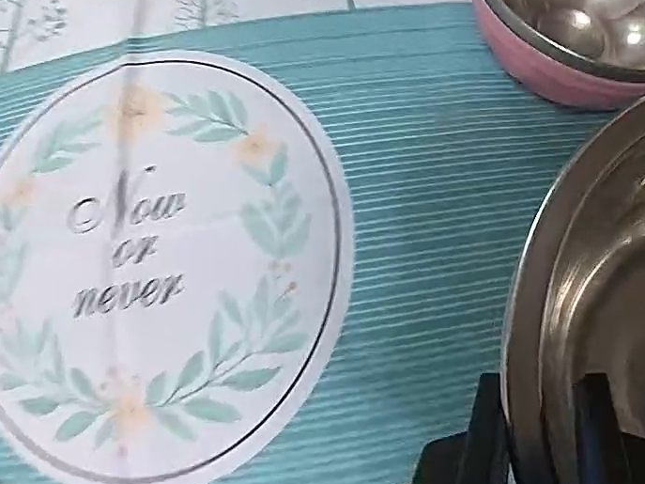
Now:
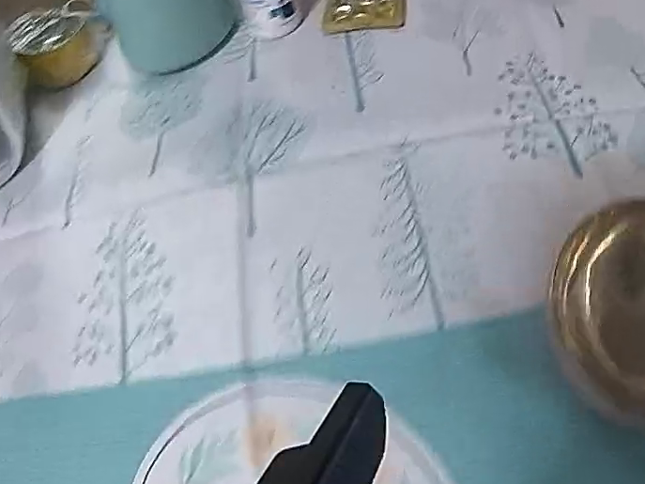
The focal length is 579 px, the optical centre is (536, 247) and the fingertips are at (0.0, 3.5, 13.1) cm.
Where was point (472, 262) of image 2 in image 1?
out of view
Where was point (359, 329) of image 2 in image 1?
[262, 6]
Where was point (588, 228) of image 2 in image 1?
out of view
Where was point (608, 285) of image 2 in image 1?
out of view
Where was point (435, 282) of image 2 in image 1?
out of view
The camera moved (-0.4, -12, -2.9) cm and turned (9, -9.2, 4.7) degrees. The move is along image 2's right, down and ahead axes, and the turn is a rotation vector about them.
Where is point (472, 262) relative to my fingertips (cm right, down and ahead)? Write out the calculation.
Match in image 1: out of view, so can't triangulate
Depth by eye ≈ 35.6 cm
Right of the camera = (x − centre x) × depth / focal length = (472 − 536) × 35.6 / 579 = -3.9 cm
Down from the camera = (y − centre y) × depth / focal length = (262 − 247) × 35.6 / 579 = 0.9 cm
Offset = (right, down, depth) − fingertips = (-3.9, 0.9, 35.6) − (0.0, 3.5, 13.1) = (-3.9, -2.6, 22.5) cm
Between the fingers? no
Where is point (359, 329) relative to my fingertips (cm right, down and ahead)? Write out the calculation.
Match in image 1: (262, 6)
Lens distortion: too large to triangulate
Depth by eye ≈ 32.5 cm
Right of the camera ≈ -10.3 cm
Down from the camera ≈ 4.8 cm
Offset = (right, down, depth) − fingertips = (-10.3, 4.8, 32.5) − (0.0, 3.5, 13.1) = (-10.3, 1.3, 19.4) cm
Between the fingers? no
